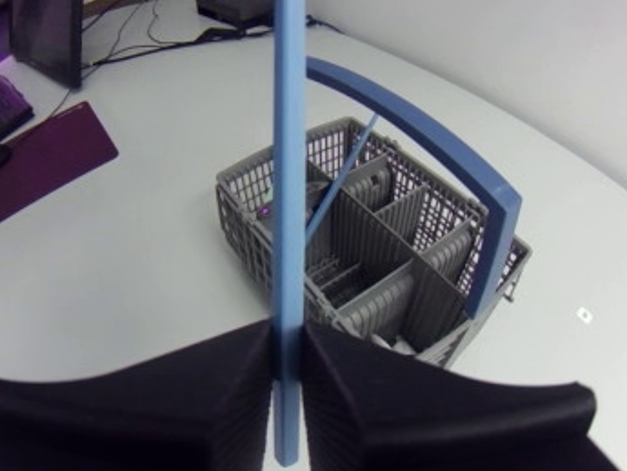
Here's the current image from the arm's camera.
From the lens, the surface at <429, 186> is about thirty-three centimetres away.
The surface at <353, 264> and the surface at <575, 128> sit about forty-six centimetres from each other.
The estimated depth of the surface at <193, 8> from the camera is one hundred three centimetres.
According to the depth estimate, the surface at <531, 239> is forty-four centimetres from the camera.
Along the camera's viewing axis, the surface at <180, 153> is fifty-six centimetres out.
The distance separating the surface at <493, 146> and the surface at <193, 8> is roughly ninety-four centimetres.
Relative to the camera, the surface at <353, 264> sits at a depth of thirty-five centimetres.
